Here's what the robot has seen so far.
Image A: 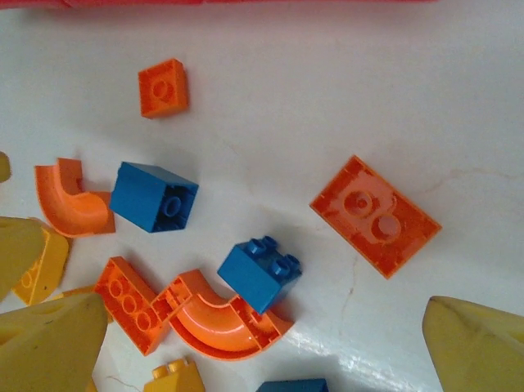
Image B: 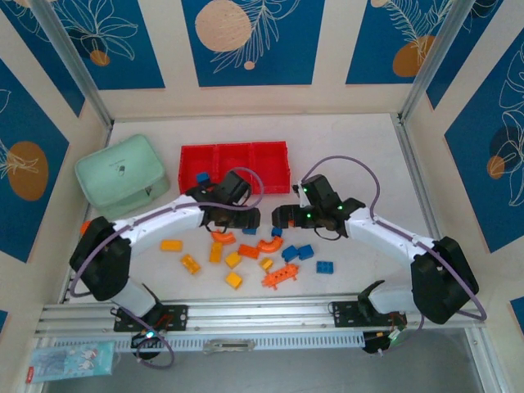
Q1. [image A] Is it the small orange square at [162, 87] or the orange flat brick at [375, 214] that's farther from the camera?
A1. The small orange square

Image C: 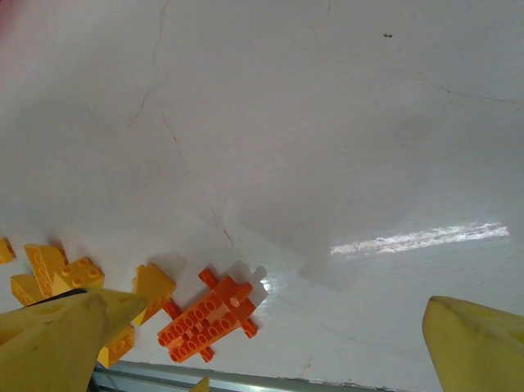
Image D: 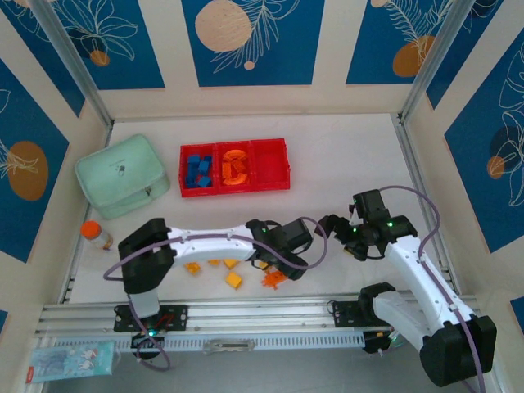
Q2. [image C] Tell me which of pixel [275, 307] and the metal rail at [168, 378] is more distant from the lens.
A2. The metal rail at [168, 378]

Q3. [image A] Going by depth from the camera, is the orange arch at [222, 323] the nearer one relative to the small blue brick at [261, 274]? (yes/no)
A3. No

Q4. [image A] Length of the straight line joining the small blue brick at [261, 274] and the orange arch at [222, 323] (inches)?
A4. Roughly 2.1 inches

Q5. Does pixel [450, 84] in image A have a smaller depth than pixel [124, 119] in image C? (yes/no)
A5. Yes

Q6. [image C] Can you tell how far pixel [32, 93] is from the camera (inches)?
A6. Roughly 11.1 inches

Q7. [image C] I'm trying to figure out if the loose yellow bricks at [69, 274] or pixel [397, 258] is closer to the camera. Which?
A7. Pixel [397, 258]

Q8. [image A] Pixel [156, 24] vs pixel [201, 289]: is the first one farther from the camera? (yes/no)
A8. Yes

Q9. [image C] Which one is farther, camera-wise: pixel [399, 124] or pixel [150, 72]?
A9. Pixel [150, 72]

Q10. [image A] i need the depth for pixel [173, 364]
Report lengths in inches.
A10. Roughly 7.9 inches

